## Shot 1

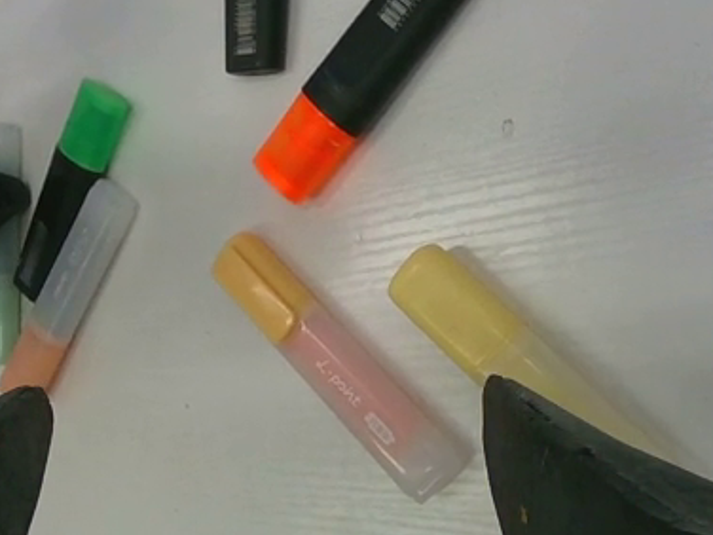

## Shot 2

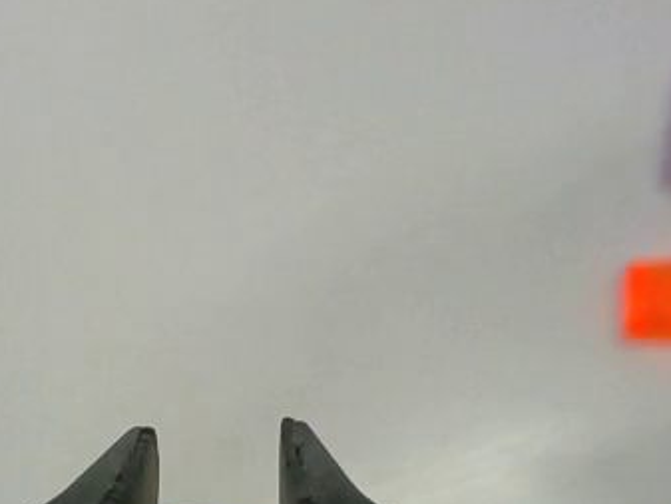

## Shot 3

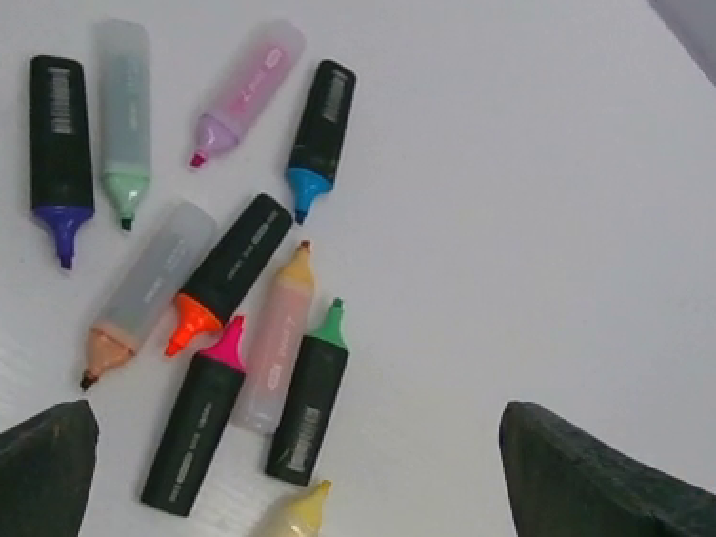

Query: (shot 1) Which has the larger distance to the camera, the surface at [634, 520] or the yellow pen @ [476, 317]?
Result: yellow pen @ [476, 317]
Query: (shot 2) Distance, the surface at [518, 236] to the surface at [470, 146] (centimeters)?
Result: 4.1
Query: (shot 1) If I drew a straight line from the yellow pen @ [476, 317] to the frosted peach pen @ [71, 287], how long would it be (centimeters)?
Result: 18.7
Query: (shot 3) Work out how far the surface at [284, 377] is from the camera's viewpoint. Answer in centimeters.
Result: 36.5
